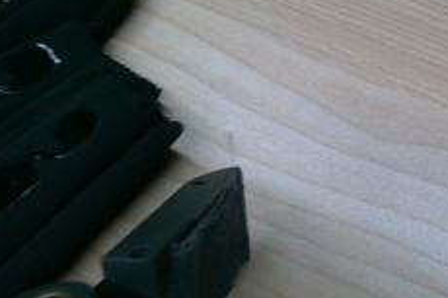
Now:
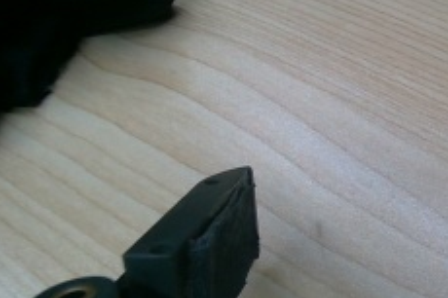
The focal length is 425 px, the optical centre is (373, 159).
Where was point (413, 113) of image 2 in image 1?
[323, 35]
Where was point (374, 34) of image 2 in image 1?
out of view
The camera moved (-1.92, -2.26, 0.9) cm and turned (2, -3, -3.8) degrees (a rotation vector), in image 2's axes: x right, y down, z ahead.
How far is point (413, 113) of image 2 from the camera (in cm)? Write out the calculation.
In image 1: (323, 35)
Lens distortion: small
Without the rotation = (323, 35) rotated by (-2, 3, 3.8) degrees = (354, 49)
Parallax in y = 49 - 113 = -64 px
Pixels from centre = 49 - 159 = -110 px
Depth = (focal length × move down - pixels from centre × move ahead) / parallax = (425 × (-2.26) - (-110) × 0.9) / (-64) = (-960.5 - (-99)) / (-64) = -861.5 / (-64) = 13.5 cm
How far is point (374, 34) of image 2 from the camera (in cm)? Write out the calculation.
In image 1: out of view, so can't triangulate
Depth by eye ≈ 15.0 cm
